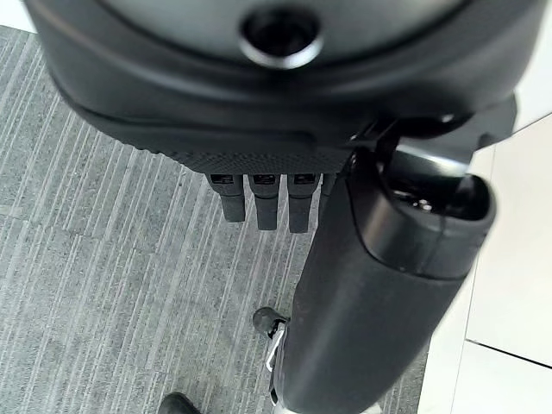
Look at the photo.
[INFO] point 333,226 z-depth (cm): 8.0
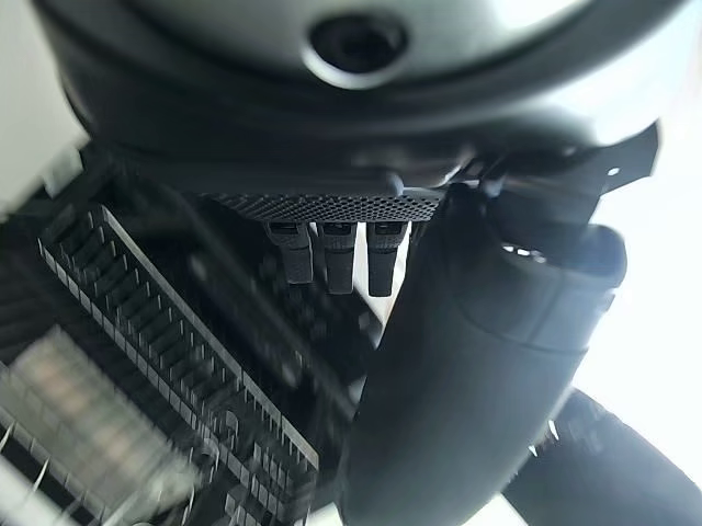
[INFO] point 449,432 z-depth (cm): 7.6
